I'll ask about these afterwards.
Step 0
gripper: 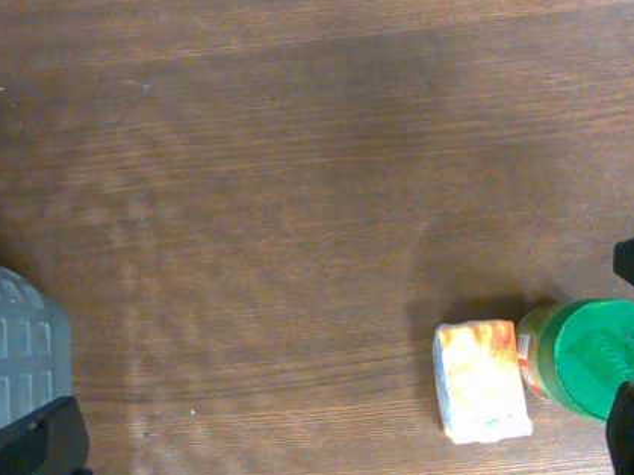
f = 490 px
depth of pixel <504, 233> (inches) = 14
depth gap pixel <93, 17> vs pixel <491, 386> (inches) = 5
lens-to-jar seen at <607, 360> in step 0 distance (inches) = 10
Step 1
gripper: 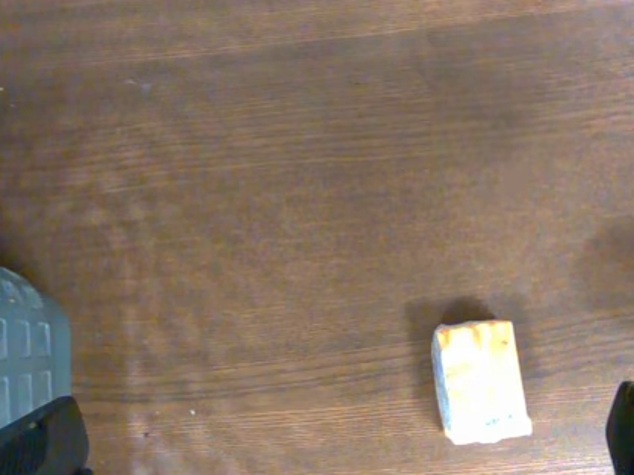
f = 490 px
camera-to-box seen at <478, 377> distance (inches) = 12
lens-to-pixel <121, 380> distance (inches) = 14
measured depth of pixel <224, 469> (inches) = 14
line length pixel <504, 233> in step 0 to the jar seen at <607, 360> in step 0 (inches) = 5
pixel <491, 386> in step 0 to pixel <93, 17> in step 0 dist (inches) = 17
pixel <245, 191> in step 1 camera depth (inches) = 15
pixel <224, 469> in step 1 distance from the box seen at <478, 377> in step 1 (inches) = 7
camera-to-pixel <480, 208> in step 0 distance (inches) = 14
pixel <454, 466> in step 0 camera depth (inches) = 13
